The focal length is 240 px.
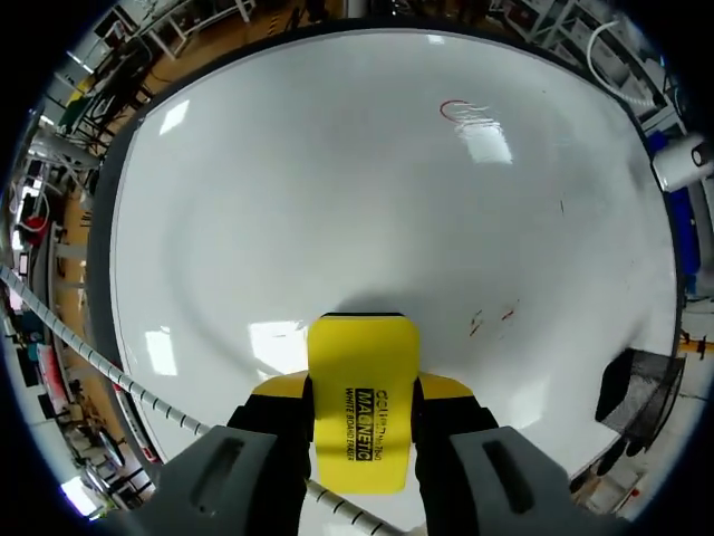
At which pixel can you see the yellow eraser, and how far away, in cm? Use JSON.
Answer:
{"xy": [359, 391], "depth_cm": 9.0}

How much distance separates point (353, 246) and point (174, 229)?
0.151m

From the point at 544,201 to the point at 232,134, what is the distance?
0.848 ft

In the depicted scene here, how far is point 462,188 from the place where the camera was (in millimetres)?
139

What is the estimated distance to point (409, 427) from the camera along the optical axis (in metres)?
0.087

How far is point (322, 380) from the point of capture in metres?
0.091

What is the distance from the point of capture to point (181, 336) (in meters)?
0.139

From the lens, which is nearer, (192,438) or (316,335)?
(316,335)

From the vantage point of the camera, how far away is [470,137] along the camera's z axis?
5.58 inches

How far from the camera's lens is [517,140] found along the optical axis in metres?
0.140

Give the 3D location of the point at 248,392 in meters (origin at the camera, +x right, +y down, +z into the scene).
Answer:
(-0.080, 0.083, 0.135)

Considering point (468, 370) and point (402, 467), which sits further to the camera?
point (468, 370)

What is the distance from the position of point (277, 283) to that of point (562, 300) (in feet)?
0.680

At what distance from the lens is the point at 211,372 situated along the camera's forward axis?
5.39 inches

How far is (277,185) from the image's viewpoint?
14.4cm

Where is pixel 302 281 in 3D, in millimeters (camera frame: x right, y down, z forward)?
(-36, 5, 139)

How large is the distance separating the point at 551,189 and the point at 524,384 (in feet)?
0.508
